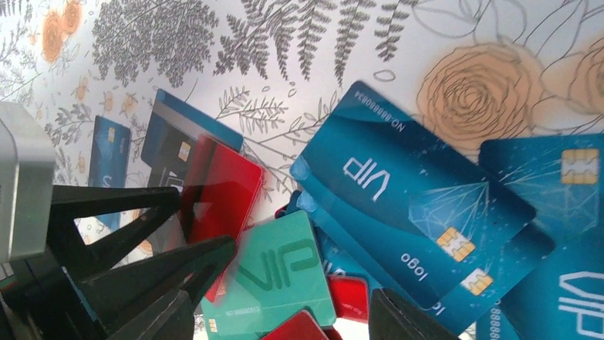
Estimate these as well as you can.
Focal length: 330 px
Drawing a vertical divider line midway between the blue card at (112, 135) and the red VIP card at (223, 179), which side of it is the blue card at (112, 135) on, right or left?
Left
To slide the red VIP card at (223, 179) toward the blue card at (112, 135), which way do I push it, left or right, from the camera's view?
Left
